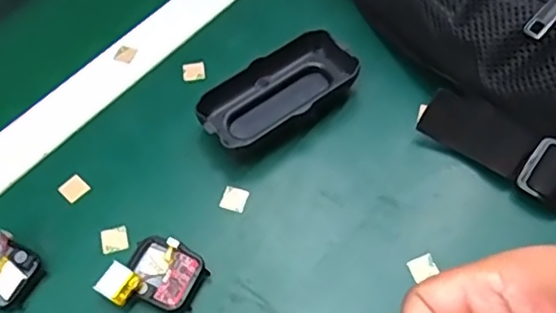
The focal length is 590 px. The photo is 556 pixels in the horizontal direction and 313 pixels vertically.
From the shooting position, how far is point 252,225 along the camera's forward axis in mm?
368

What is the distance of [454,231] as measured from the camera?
0.365 m

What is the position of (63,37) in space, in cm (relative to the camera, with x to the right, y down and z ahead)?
(-18.2, -10.2, 50.3)

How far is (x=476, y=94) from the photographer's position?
38.2 cm

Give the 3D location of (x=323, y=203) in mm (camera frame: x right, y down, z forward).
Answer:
(29, 30, 376)

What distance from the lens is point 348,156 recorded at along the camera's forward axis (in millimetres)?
393

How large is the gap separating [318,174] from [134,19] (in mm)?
231

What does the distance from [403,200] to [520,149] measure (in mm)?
79

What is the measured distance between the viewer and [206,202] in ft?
1.234

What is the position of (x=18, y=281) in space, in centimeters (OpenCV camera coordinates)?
(-14.9, 7.2, 34.1)

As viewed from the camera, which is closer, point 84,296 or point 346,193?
point 84,296

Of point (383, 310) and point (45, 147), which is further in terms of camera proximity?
point (45, 147)

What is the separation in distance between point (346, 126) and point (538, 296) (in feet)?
0.691

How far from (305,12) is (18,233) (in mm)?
262

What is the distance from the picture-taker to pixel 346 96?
0.419m

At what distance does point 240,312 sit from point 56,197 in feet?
0.473

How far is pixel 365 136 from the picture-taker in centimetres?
40.5

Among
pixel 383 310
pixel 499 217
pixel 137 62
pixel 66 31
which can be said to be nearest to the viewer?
pixel 383 310

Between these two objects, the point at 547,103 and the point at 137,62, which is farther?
the point at 137,62

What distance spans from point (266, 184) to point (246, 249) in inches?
1.87

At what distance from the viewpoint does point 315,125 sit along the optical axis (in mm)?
407

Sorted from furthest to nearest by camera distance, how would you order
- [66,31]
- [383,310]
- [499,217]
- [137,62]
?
[66,31] → [137,62] → [499,217] → [383,310]

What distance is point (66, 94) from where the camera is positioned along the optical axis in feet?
1.398
